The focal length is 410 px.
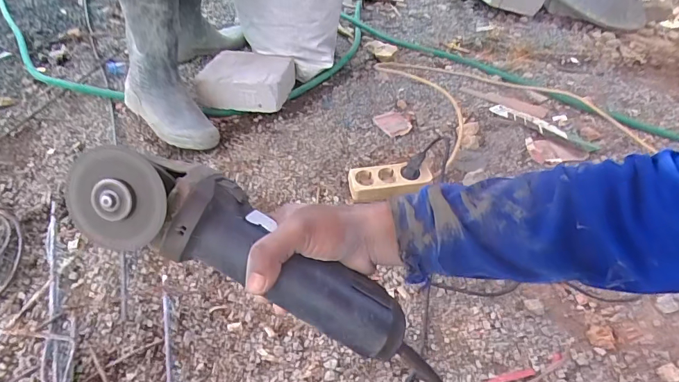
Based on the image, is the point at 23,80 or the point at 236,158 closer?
the point at 236,158

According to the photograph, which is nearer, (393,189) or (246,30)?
(393,189)

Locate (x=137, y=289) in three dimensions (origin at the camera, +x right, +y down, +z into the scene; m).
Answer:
(-0.302, 0.147, 0.616)

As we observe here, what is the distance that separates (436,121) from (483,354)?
58.9 centimetres

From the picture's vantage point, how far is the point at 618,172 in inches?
12.12

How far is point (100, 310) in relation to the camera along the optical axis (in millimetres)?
596

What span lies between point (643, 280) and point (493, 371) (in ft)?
1.043

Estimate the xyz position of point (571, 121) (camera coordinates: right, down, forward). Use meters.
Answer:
(0.576, -0.171, 1.025)

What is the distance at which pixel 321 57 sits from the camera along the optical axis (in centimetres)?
106.5

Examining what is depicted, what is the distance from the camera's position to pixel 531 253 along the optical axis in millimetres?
312

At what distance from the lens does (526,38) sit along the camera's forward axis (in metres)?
1.452

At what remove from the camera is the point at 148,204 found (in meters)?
0.300

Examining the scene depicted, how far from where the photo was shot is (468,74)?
3.926ft

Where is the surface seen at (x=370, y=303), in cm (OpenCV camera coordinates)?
(2.4, 8.9, 32.4)

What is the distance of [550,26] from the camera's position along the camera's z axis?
1571mm

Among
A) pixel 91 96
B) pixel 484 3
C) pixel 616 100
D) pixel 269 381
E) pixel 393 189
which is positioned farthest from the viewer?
pixel 484 3

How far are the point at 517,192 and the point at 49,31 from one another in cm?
135.7

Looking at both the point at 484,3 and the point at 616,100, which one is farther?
the point at 484,3

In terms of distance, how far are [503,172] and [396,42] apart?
0.607m

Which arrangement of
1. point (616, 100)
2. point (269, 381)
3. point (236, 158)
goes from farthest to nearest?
point (616, 100) → point (236, 158) → point (269, 381)

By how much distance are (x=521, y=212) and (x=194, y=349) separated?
0.468 metres

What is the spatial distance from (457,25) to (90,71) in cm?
122.5

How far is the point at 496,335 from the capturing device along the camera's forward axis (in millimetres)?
597
